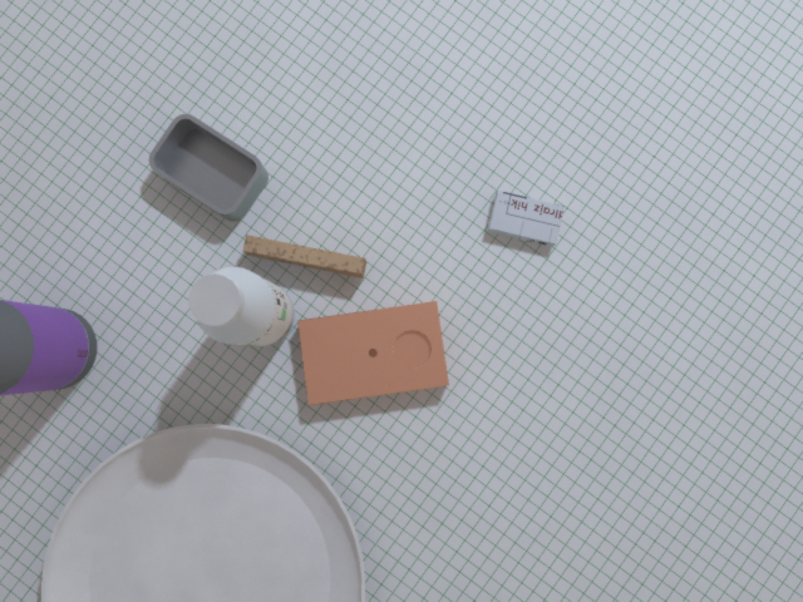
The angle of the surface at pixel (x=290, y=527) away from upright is 90°.
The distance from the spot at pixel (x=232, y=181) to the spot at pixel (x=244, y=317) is 17.1 cm.
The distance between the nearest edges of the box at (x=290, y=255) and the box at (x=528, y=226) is 9.8 cm.
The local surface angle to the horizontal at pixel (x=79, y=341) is 90°.
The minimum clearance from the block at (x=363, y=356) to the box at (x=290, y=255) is 2.7 cm.
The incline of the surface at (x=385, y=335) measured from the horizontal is 0°.
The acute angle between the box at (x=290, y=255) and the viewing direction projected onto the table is 79°.
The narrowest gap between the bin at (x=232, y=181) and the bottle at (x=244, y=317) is 5.2 cm.
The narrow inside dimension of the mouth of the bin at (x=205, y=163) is 4.4 cm.
